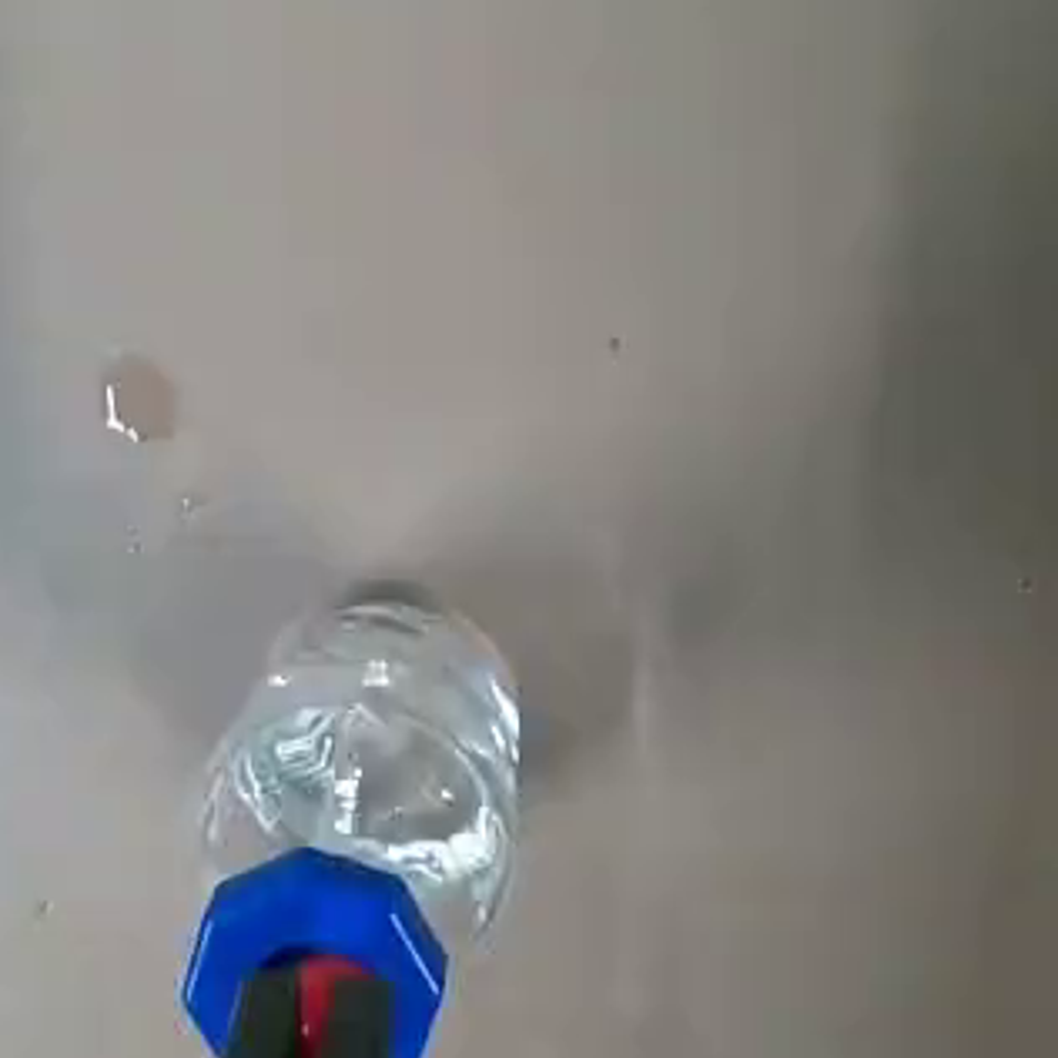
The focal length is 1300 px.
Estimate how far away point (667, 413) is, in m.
0.256
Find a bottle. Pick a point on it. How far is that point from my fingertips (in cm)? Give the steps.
Where the fingertips would meet: at (321, 1039), depth ≈ 15.6 cm
Bottle: at (369, 748), depth ≈ 20.9 cm
Forward = object depth - fingertip depth = 20.9 - 15.6 = 5.3 cm
Right of the fingertips ≈ 0.5 cm
Down from the fingertips ≈ -2.8 cm
Total distance = √(forward² + right² + down²) = √(5.3² + 0.5² + (-2.8)²) = 6.0 cm
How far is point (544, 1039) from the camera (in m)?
0.293
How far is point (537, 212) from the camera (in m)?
0.250
